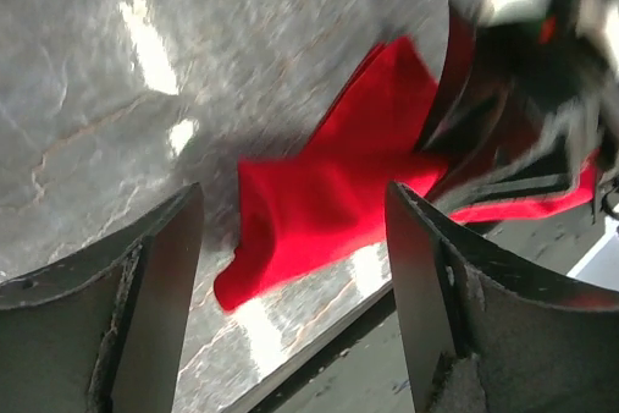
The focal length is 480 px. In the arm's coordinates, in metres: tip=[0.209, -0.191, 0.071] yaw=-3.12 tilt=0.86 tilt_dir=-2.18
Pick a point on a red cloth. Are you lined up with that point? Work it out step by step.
Red cloth: at (311, 207)
Where the gripper would land if lowered vertically: (209, 154)
Gap right in the image ≈ 0.025 m
Gap up in the image ≈ -0.017 m
Image right, in the arm's axes = (cos(yaw), sin(yaw)) = (cos(-3.12), sin(-3.12)) = (-1.000, -0.022)
Image up, in the arm's axes = (-sin(yaw), cos(yaw)) = (0.022, -1.000)
Move = gap right × image right + gap up × image up = 0.025 × (-1.000, -0.022) + (-0.017) × (0.022, -1.000) = (-0.025, 0.016) m
Goal = tip + move = (0.209, -0.191) + (-0.025, 0.016) = (0.184, -0.175) m
Distance to move = √((-0.025)² + 0.016²) = 0.030 m
Lined up (within 0.02 m)? 0.030 ≥ 0.02, so no
